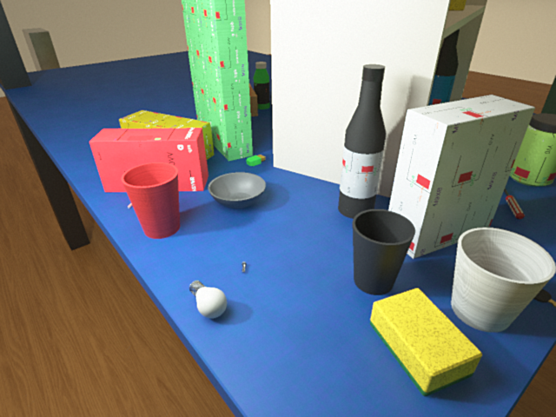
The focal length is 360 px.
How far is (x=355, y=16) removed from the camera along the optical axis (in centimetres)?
53.5

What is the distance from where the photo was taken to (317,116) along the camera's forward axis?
0.646 metres

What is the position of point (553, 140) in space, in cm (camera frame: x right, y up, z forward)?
(47.2, 11.7, 61.9)

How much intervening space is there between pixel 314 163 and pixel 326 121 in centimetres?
9.0

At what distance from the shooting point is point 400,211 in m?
0.508

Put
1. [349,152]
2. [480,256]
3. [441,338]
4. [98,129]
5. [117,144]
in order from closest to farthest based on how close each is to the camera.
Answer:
1. [441,338]
2. [480,256]
3. [349,152]
4. [117,144]
5. [98,129]

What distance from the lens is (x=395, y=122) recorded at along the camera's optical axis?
22.74 inches

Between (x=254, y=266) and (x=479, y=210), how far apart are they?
328 millimetres

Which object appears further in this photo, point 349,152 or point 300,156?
point 300,156

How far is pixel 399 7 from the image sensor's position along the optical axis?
0.500 m

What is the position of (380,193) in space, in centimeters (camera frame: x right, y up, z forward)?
(18.6, 2.7, 65.1)

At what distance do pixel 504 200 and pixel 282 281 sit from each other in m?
0.438

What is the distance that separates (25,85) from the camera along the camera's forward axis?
4.335 ft

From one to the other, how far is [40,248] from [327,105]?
1.667 meters

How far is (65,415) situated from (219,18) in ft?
3.790

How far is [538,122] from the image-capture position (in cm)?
62.8

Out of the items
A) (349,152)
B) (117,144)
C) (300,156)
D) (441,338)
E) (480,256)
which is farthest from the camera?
(300,156)

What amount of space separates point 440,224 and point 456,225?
0.037 m

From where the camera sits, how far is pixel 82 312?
1.385 metres

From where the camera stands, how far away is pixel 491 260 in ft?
1.408

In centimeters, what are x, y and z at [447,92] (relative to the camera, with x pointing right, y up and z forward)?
(41.9, 28.6, 89.1)

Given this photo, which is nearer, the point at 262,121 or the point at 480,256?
the point at 480,256

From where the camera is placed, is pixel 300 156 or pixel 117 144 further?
pixel 300 156
